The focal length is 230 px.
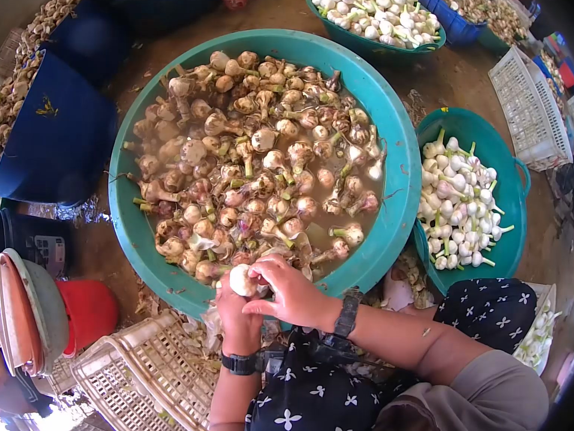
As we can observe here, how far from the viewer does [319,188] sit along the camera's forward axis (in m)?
0.525

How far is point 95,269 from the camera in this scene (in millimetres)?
662

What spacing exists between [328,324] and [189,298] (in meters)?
0.300

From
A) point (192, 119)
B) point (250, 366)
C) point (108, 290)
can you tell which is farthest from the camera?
point (108, 290)

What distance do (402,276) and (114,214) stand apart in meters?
0.765

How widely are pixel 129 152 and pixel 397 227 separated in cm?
68.1

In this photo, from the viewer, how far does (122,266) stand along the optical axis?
2.133ft

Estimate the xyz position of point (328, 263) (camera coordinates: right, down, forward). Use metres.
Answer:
(0.095, 0.108, 0.510)

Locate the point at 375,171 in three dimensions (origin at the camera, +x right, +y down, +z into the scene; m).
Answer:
(0.218, -0.107, 0.530)

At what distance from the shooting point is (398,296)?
53.2cm

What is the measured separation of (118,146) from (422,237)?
2.473 ft

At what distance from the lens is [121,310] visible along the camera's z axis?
24.98 inches

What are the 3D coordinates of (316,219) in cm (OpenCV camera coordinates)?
(6.8, 0.9, 52.2)

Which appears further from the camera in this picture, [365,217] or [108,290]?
[108,290]

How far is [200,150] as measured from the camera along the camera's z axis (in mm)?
485

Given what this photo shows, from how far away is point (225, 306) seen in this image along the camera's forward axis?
327 millimetres

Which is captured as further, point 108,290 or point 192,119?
point 108,290

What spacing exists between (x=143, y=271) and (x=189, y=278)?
0.111m

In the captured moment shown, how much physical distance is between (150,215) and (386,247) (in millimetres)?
563

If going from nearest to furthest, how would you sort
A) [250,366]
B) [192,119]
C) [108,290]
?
[250,366]
[192,119]
[108,290]

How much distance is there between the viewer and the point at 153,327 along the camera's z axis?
1.616 ft

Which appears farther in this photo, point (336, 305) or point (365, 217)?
point (365, 217)

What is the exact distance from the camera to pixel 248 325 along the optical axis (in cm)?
31.8
